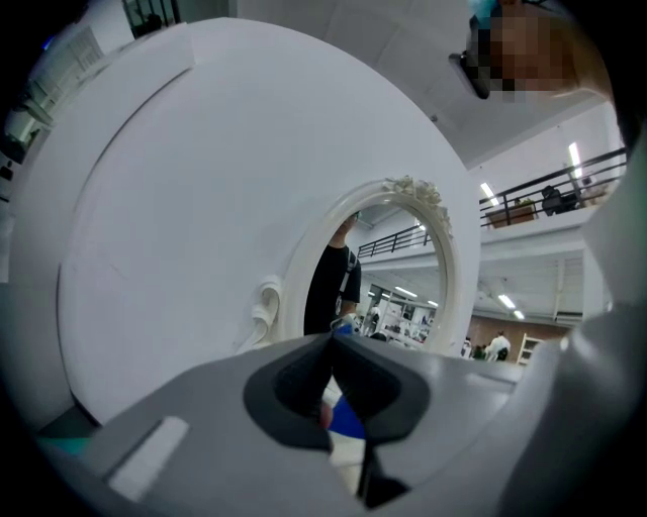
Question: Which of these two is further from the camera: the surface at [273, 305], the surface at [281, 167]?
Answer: Farther: the surface at [281, 167]

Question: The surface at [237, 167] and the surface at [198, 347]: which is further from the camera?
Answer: The surface at [237, 167] is more distant.

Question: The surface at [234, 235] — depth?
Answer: The depth is 28.6 cm.

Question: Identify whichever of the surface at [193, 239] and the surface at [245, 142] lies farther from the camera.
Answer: Probably the surface at [245, 142].

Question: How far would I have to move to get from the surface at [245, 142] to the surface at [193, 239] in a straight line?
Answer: Roughly 27.1 cm.

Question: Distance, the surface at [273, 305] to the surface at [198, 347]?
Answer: I'd say 20.3 cm.

